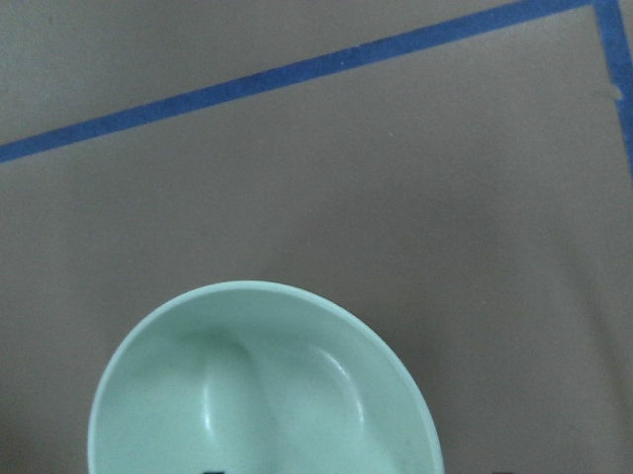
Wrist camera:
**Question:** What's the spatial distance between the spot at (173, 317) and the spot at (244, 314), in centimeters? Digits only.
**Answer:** 2.8

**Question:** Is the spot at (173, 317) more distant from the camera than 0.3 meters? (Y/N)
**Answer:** N

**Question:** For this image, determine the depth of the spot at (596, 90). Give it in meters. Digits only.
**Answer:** 0.193

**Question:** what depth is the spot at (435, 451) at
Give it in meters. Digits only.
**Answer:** 0.155

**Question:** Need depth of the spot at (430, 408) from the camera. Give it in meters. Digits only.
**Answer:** 0.207

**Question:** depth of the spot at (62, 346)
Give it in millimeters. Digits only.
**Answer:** 243

